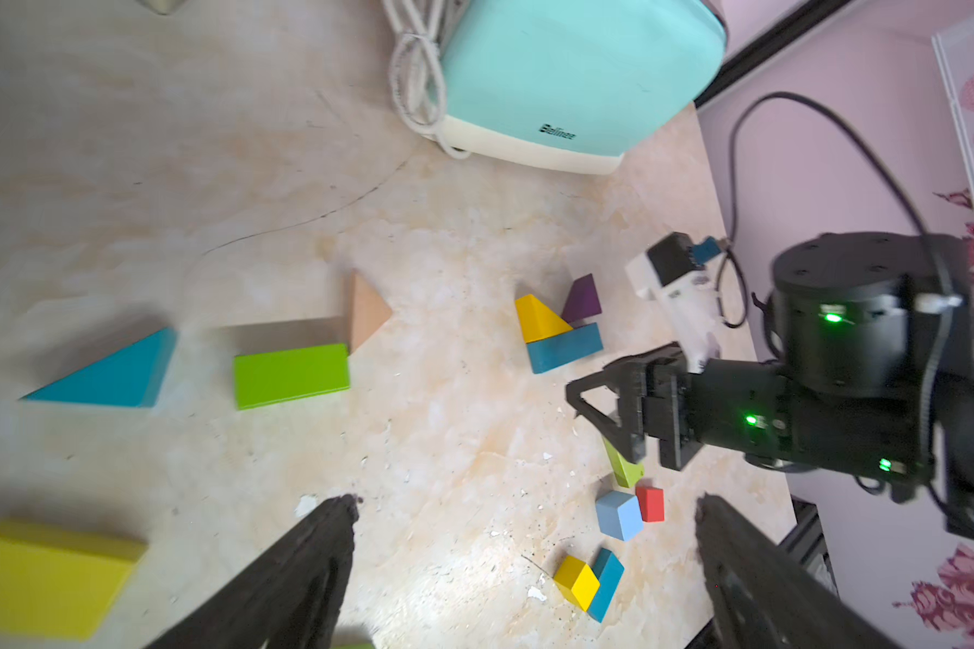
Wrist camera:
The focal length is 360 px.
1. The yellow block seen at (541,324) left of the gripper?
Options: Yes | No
No
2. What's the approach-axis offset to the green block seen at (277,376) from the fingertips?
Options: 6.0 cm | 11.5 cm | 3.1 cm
11.5 cm
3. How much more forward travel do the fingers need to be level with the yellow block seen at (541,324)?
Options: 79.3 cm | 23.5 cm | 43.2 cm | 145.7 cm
23.5 cm
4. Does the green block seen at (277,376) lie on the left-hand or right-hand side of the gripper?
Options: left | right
left
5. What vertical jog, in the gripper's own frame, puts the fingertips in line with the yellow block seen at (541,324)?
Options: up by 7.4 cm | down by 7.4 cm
down by 7.4 cm
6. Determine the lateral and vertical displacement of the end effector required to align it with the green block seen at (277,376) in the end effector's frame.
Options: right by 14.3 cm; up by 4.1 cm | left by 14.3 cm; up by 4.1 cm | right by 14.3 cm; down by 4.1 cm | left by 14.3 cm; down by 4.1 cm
left by 14.3 cm; down by 4.1 cm
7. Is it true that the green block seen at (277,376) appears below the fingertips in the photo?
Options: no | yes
no
